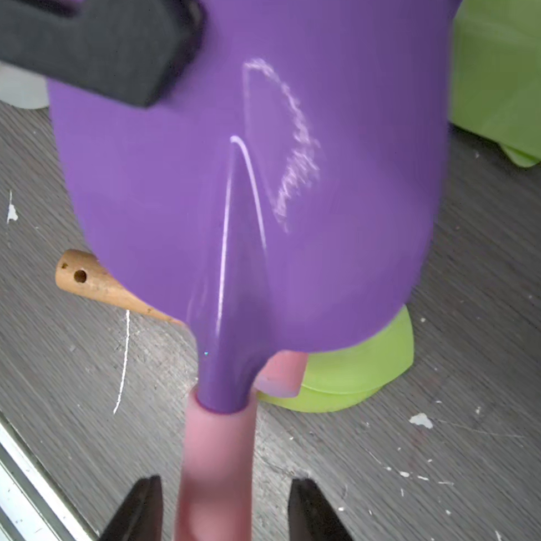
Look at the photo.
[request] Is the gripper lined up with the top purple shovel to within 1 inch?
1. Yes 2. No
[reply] 2
